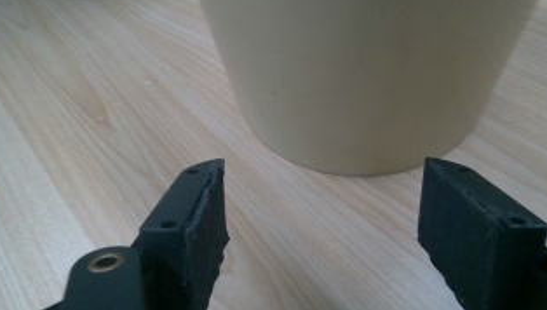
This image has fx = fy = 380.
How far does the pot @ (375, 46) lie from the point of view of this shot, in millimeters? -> Depth: 121 millimeters.
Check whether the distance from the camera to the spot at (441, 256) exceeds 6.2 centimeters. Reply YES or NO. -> YES
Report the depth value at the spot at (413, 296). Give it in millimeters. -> Estimated at 138 millimeters.
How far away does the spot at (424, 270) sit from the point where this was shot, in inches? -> Depth: 5.6 inches.
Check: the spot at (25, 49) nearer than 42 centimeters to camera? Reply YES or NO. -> YES
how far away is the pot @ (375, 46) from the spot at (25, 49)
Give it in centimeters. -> It's about 26.4 centimeters.
